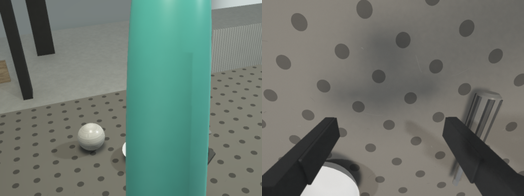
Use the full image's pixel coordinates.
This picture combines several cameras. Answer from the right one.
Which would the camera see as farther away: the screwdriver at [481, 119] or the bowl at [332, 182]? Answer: The bowl is the farther one.
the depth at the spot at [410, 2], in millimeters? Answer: 112mm from the camera.
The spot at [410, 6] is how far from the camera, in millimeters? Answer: It's about 113mm away.
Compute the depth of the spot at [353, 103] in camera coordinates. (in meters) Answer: 0.145m.
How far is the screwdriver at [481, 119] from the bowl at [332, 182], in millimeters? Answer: 222mm
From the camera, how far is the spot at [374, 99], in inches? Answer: The spot at [374, 99] sits about 5.7in away.
